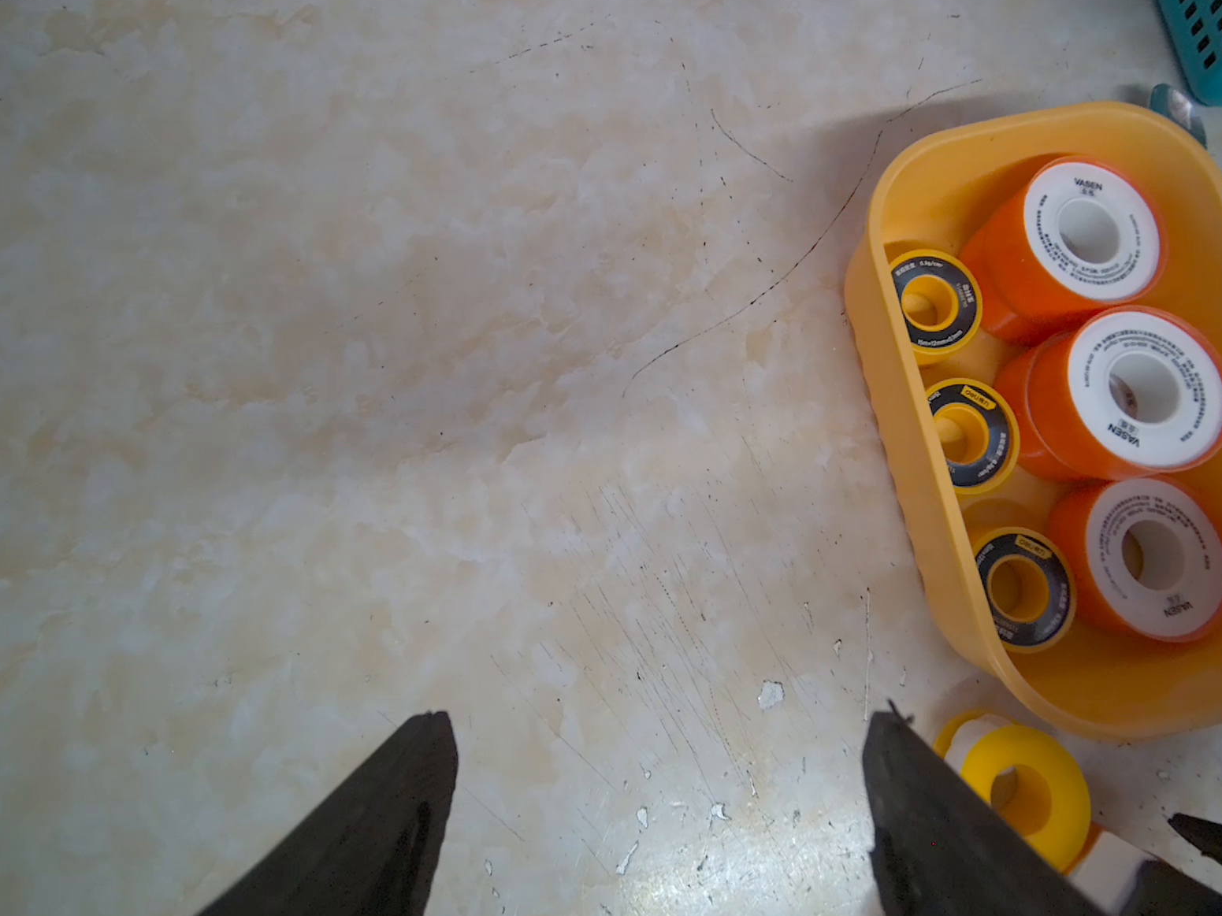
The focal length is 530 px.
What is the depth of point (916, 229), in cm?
28.5
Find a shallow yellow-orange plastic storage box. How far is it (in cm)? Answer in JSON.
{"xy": [1110, 685], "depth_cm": 22.7}
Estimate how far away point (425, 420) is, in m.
0.276
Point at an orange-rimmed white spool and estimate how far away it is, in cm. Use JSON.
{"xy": [1063, 255], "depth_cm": 23.6}
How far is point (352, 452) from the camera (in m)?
0.273
